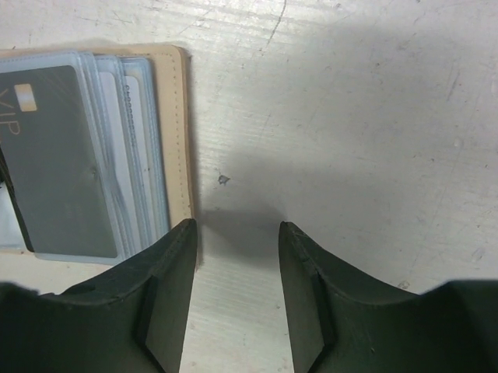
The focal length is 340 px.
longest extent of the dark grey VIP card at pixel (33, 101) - 8.6 cm
